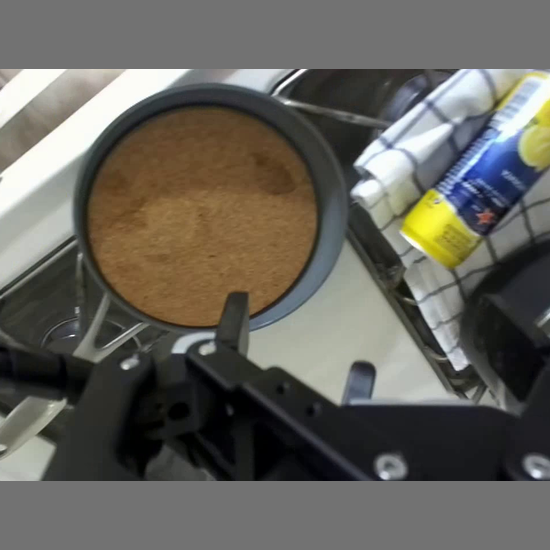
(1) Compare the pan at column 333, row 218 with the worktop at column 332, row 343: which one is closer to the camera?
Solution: the pan
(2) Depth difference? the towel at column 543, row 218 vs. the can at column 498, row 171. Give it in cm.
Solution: about 9.0 centimeters
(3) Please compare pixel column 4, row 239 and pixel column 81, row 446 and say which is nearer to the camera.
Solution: pixel column 81, row 446
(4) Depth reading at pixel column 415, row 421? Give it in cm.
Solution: about 9.0 centimeters
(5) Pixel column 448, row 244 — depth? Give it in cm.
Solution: about 30.9 centimeters
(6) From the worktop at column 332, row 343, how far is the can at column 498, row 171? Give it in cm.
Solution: about 24.7 centimeters
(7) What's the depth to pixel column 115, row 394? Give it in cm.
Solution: about 9.6 centimeters
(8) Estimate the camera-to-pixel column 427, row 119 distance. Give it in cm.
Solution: about 31.2 centimeters
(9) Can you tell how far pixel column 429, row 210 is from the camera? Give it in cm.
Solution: about 31.5 centimeters
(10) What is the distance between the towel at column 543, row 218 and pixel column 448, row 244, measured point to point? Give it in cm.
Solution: about 15.2 centimeters
